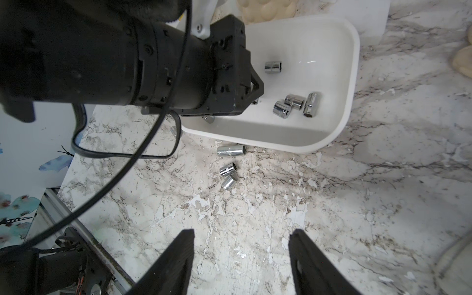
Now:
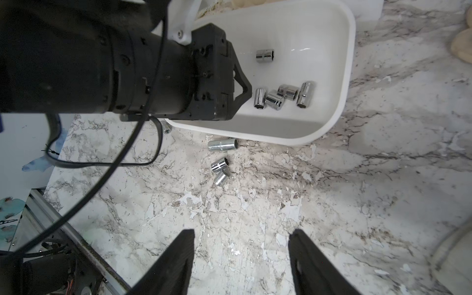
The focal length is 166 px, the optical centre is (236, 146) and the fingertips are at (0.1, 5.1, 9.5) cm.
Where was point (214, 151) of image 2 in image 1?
[223, 156]
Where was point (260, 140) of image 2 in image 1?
[267, 146]
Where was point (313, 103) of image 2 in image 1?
[319, 112]
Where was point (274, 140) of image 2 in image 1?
[281, 147]
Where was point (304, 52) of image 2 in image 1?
[310, 64]
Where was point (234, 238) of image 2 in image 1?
[240, 241]
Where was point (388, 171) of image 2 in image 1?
[392, 180]
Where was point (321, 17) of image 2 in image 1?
[327, 33]
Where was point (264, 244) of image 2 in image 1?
[269, 248]
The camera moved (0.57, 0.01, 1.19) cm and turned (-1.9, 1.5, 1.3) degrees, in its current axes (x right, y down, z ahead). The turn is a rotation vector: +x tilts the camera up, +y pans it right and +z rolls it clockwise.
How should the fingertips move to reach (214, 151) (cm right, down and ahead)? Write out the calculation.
In image 1: (223, 156)
Lens distortion: small
With the camera's turn undone = (223, 156) rotated by (1.9, -1.5, -1.3) degrees = (219, 151)
Disparity in x = 219 - 214 = 5 px, too small to triangulate
Estimated depth ≈ 26.8 cm
Right of the camera = (x - centre x) · depth / focal length = (214 - 236) · 26.8 / 166 = -3.6 cm
Down from the camera = (y - centre y) · depth / focal length = (151 - 146) · 26.8 / 166 = 0.8 cm
From the fingertips = (right, down, depth) - fingertips = (-3.6, 0.8, 26.8) - (0.1, 5.1, 9.5) = (-3.7, -4.3, 17.3) cm
Would the fingertips close on that exact spot? no
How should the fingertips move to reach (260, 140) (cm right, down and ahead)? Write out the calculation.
In image 1: (267, 146)
Lens distortion: small
With the camera's turn undone = (267, 146) rotated by (1.9, -1.5, -1.3) degrees = (262, 140)
Disparity in x = 262 - 260 = 2 px, too small to triangulate
Estimated depth ≈ 18.0 cm
Right of the camera = (x - centre x) · depth / focal length = (260 - 236) · 18.0 / 166 = 2.6 cm
Down from the camera = (y - centre y) · depth / focal length = (140 - 146) · 18.0 / 166 = -0.7 cm
From the fingertips = (right, down, depth) - fingertips = (2.6, -0.7, 18.0) - (0.1, 5.1, 9.5) = (2.5, -5.8, 8.5) cm
Would the fingertips close on that exact spot? no
